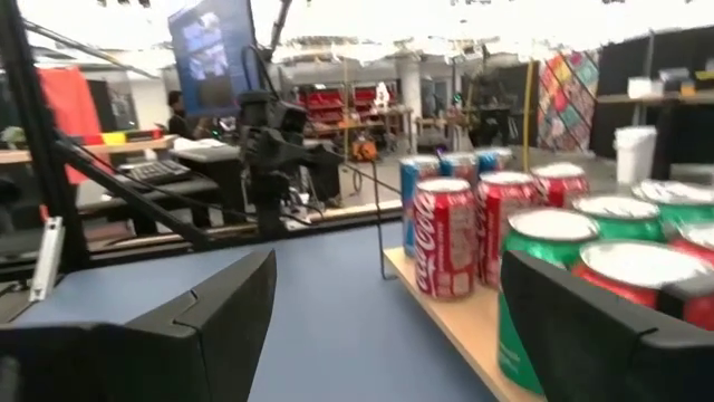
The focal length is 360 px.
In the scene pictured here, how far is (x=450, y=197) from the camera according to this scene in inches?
14.46

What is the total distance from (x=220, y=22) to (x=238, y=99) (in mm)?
594

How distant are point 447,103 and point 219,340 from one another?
506.8cm

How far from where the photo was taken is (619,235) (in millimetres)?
247

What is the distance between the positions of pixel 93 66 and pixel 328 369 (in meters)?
4.942

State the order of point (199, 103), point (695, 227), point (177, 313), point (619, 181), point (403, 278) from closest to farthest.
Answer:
point (177, 313)
point (695, 227)
point (403, 278)
point (199, 103)
point (619, 181)

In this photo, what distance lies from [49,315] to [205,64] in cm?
91.1

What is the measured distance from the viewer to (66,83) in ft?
9.441

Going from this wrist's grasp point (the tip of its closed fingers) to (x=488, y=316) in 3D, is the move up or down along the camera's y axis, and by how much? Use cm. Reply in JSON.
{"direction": "down", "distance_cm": 9.5}

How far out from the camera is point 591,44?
454.9 centimetres

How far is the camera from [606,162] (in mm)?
4335

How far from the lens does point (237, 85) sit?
42.50 inches

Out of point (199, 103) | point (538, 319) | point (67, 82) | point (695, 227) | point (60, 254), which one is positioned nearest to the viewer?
point (538, 319)

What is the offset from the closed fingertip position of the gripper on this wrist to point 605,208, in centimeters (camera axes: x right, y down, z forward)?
(17.1, -1.5, 15.7)

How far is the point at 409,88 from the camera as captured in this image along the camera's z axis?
4914 mm

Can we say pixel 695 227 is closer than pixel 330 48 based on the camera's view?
Yes

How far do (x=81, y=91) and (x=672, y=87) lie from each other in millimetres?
5362

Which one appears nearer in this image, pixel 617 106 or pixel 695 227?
pixel 695 227

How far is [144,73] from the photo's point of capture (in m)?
4.124

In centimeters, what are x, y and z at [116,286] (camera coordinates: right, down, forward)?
(-41.4, 14.1, 60.3)

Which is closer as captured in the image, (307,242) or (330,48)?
(307,242)

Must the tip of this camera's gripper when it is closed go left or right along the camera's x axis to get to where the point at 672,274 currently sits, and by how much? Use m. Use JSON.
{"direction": "right", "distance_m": 0.134}

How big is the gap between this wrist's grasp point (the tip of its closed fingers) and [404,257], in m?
0.410

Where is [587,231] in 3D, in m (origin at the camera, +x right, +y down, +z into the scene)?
(0.142, 0.018, 0.225)

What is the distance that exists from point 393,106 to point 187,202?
162.49 inches

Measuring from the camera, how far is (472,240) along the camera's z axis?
0.387 meters

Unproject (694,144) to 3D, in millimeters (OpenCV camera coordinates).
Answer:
(3234, -566, 3465)
